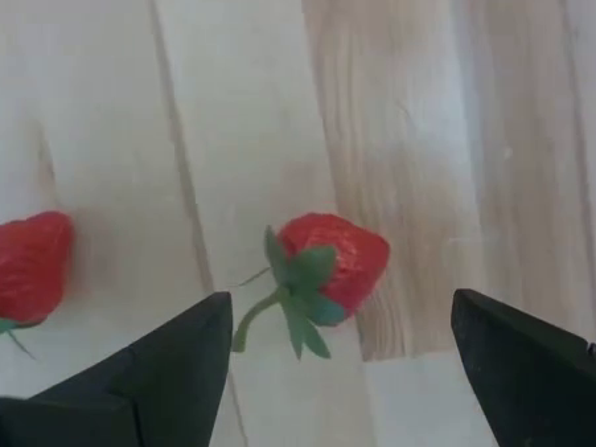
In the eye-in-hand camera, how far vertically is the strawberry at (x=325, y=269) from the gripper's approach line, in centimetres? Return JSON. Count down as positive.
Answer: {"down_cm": -0.8}
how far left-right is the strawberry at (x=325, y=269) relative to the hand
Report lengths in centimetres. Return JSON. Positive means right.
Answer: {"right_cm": -0.5}
